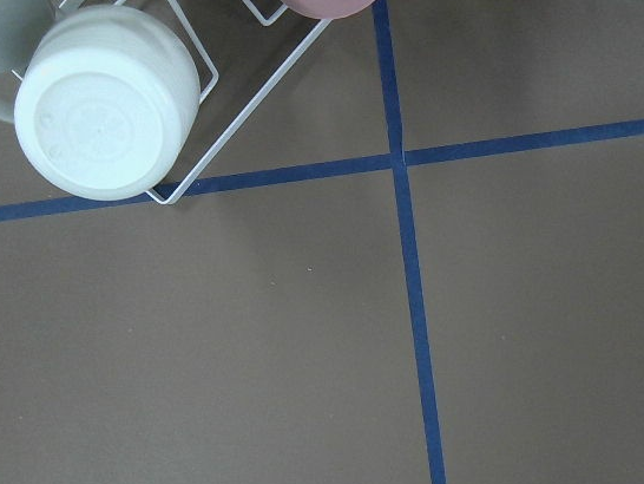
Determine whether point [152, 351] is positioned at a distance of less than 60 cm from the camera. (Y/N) Y
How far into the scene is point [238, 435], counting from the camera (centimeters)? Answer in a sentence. The depth of point [238, 435] is 36.2 cm.
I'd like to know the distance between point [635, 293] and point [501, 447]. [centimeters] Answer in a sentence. The distance of point [635, 293] from point [501, 447] is about 13.3 cm.
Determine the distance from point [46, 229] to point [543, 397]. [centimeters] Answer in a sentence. Measured in 3D, the distance from point [46, 229] to point [543, 397] is 33.9 cm.
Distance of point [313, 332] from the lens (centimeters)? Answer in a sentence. Measured from the camera, point [313, 332] is 35.6 cm away.
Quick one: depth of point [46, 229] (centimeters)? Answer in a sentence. The distance between the lens and point [46, 229] is 35.9 cm.
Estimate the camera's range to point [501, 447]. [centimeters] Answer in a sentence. The z-distance from the camera to point [501, 447] is 35.5 cm.
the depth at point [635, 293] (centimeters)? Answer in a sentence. Judging by eye, point [635, 293] is 34.6 cm from the camera.
